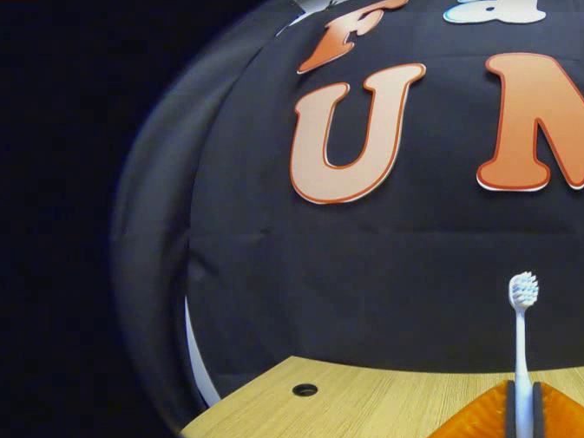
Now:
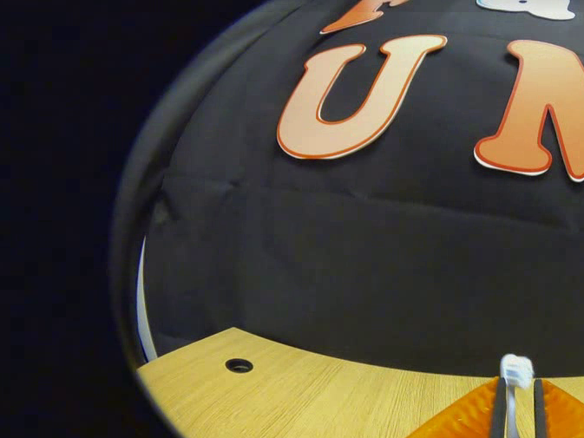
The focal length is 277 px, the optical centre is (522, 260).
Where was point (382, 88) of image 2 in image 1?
[377, 127]
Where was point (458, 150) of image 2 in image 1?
[461, 178]
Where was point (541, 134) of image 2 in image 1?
[536, 149]
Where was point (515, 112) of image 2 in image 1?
[507, 131]
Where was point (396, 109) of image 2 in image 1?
[396, 147]
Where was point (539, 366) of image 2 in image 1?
[569, 357]
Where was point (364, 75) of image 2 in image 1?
[357, 116]
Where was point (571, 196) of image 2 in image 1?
[574, 203]
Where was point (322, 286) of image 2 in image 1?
[367, 312]
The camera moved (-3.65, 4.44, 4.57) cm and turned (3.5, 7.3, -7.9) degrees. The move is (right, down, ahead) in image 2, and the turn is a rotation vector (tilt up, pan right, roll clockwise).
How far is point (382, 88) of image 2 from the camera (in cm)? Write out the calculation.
In image 1: (377, 127)
Lens distortion: too large to triangulate
Depth ≈ 33.3 cm
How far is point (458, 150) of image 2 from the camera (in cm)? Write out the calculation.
In image 1: (461, 178)
Lens distortion: too large to triangulate
Depth ≈ 38.6 cm
